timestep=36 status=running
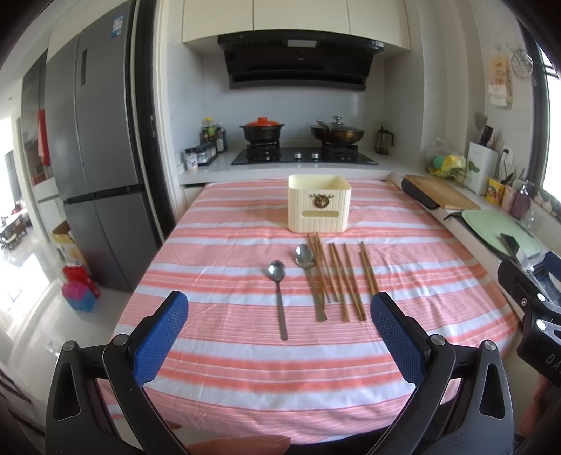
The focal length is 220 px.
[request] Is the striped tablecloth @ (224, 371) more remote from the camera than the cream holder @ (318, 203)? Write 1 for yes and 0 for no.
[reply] 0
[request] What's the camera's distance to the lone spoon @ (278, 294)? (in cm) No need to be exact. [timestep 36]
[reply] The lone spoon @ (278, 294) sits about 40 cm away.
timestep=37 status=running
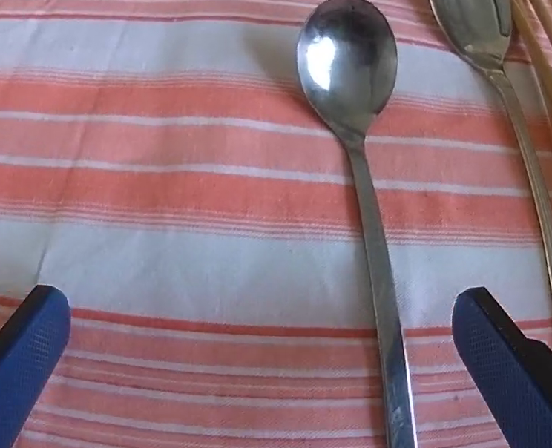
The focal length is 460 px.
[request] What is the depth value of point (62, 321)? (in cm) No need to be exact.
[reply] It's about 11 cm away.
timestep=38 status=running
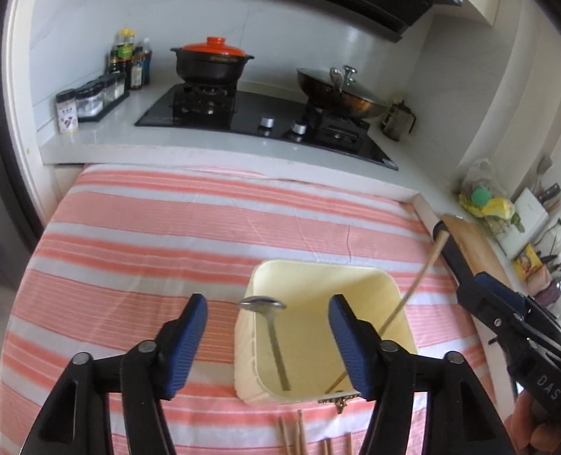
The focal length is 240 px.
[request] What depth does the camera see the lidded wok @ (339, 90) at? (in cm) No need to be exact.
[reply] 57 cm or so.
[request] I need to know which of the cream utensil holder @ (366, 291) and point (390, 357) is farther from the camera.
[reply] I'd go with the cream utensil holder @ (366, 291).
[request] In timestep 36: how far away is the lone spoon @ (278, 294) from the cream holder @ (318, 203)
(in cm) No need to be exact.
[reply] Roughly 25 cm in a straight line.
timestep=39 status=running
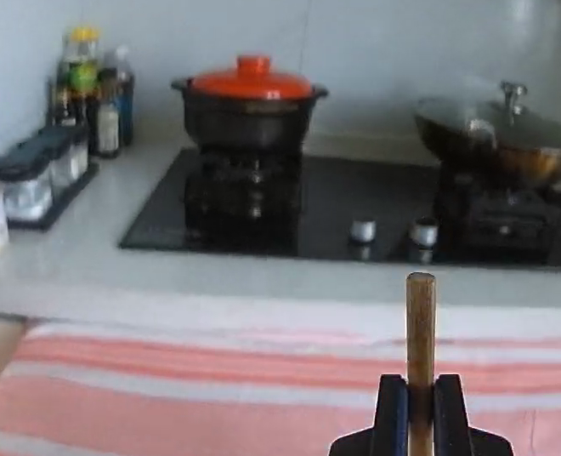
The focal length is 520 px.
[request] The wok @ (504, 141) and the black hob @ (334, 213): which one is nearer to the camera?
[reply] The wok, by the look of it.
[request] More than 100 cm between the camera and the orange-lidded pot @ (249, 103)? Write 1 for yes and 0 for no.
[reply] 0
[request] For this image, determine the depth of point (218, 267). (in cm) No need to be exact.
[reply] 65 cm or so.
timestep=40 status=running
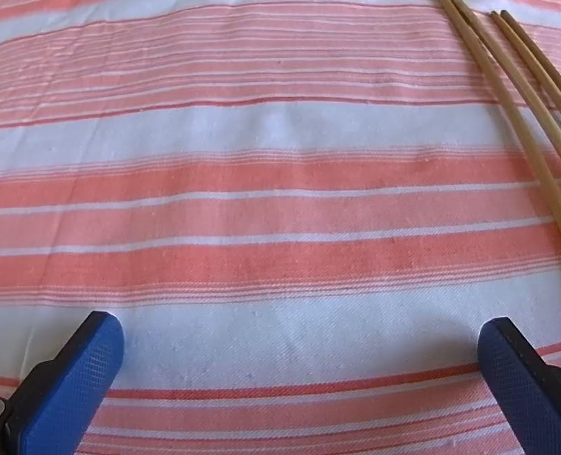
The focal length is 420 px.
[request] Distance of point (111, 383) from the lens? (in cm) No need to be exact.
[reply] It's about 10 cm away.
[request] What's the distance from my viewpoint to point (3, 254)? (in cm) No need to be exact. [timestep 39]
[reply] I'd say 65 cm.
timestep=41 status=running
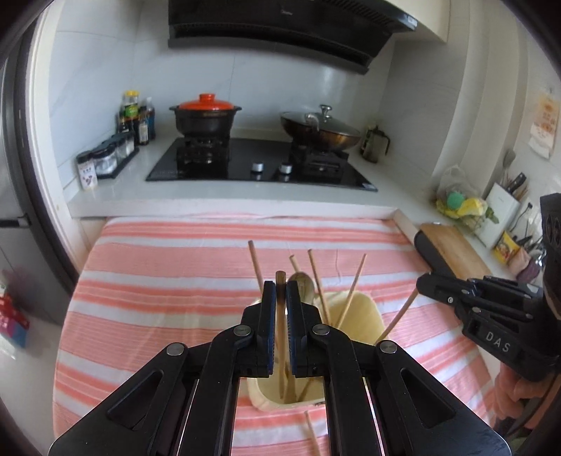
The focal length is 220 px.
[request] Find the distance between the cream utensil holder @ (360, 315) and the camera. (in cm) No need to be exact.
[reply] It's roughly 26 cm from the lens.
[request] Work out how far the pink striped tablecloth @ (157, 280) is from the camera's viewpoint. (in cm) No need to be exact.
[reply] Somewhere near 36 cm.
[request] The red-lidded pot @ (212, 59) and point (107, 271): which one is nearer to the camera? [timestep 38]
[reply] point (107, 271)
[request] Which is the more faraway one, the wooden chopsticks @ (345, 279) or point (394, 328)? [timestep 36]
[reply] The wooden chopsticks @ (345, 279) sits farther back.
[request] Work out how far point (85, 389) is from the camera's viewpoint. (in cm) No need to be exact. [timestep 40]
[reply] Somewhere near 9 cm.
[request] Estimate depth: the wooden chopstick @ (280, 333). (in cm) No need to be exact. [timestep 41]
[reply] About 12 cm from the camera.
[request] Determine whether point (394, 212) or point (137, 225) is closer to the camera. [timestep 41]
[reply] That's point (137, 225).
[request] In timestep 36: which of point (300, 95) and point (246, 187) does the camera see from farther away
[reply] Point (300, 95) is the more distant one.
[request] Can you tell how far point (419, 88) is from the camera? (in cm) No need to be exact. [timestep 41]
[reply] It's roughly 66 cm from the lens.
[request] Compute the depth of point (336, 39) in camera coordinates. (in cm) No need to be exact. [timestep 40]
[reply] Somewhere near 19 cm.
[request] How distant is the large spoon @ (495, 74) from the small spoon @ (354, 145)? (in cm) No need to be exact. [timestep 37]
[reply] About 7 cm apart.
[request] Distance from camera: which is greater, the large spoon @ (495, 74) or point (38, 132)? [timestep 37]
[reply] I think the large spoon @ (495, 74).
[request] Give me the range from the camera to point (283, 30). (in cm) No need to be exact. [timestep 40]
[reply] About 19 cm.
